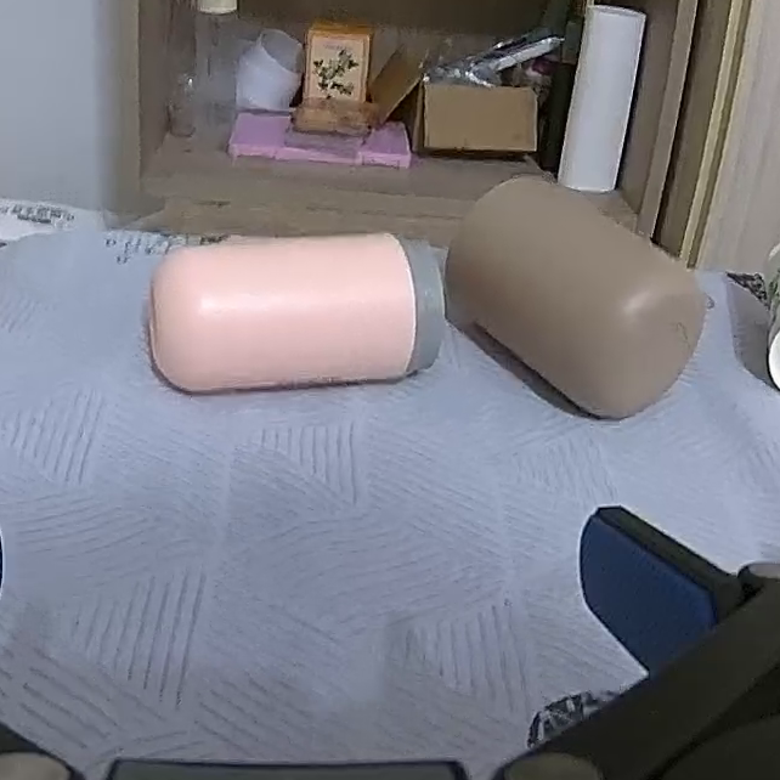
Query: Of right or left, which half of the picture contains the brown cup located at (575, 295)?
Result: Right.
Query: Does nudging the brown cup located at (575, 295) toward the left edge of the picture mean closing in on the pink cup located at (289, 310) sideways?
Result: Yes.
